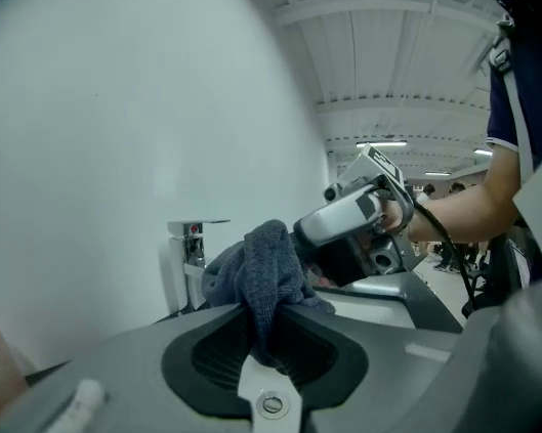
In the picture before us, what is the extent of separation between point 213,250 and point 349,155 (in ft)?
16.058

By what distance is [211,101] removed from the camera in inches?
13.46

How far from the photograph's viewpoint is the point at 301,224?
114 millimetres

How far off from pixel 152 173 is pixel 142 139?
0.061 metres

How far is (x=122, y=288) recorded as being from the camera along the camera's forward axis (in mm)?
152

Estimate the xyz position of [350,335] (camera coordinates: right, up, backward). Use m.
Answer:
(0.035, -0.050, -0.052)

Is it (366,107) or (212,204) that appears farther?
(366,107)

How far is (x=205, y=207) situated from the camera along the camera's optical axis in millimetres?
324

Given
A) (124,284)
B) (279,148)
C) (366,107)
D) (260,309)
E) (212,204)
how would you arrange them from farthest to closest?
(366,107) → (279,148) → (212,204) → (124,284) → (260,309)

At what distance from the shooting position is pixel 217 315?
0.071 m

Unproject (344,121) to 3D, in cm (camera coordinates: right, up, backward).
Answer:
(147.3, 189.5, -271.8)

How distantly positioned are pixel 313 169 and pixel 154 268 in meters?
1.729

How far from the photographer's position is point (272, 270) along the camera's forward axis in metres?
0.091

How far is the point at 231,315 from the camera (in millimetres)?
74

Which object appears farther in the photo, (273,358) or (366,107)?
(366,107)

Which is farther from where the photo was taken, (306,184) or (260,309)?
(306,184)

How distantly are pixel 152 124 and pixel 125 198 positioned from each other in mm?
141

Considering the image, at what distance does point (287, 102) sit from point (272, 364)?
1275 mm

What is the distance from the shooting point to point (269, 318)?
8.2 cm

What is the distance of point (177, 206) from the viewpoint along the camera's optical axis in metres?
0.260

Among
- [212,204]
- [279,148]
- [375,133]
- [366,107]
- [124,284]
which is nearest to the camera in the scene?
[124,284]

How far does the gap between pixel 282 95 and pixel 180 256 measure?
3.667ft

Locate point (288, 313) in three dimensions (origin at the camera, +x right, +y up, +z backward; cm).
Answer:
(1.1, -5.6, -7.9)
